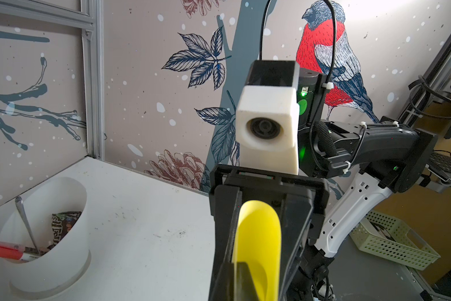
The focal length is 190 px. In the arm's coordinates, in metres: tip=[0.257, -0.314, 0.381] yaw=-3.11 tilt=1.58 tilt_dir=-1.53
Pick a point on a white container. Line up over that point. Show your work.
White container: at (39, 277)
Going straight down, the gripper lands: below the picture
Offset right in the picture ≈ -0.262 m
Offset up in the picture ≈ 0.143 m
Picture right, in the arm's axes = (cos(yaw), sin(yaw)) = (cos(-3.11), sin(-3.11)) = (-1.000, -0.032)
Picture up, in the arm's axes = (-sin(yaw), cos(yaw)) = (0.032, -1.000)
Move = offset right · picture right + offset up · picture up = -0.262 · (-1.000, -0.032) + 0.143 · (0.032, -1.000) = (0.267, -0.135) m
Goal = tip + move = (0.257, -0.314) + (0.267, -0.135) = (0.524, -0.449) m
Distance to move = √(0.267² + (-0.135)²) = 0.299 m
Lined up before the move (within 0.02 m)? 0.299 ≥ 0.02, so no
